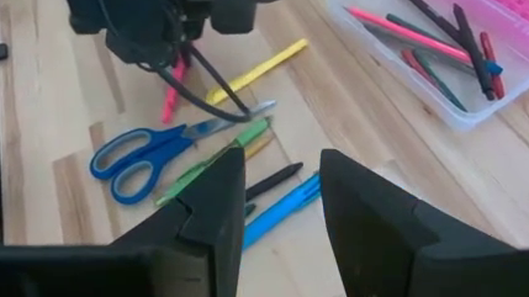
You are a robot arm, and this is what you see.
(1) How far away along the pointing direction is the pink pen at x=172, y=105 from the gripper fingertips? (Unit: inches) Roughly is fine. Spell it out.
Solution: twelve inches
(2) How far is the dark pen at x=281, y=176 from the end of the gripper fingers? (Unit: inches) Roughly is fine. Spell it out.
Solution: eleven inches
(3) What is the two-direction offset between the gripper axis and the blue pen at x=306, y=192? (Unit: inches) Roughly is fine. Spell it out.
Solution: two inches right / six inches down
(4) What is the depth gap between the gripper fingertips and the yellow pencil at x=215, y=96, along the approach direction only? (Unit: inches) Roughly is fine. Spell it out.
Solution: twelve inches
